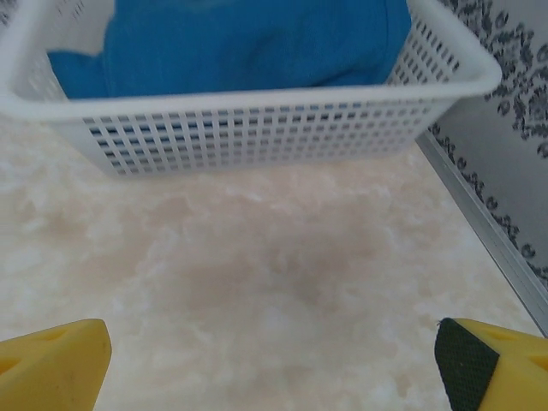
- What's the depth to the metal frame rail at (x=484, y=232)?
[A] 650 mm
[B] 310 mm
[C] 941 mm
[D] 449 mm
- [B]
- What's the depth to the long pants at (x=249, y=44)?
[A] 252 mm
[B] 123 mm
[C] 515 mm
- [A]
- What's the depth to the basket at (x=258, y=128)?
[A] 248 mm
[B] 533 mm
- [A]
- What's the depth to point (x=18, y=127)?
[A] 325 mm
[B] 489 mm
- [A]
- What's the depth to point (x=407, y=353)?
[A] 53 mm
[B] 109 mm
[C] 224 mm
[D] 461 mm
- [C]
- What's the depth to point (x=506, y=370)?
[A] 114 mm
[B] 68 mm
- [B]
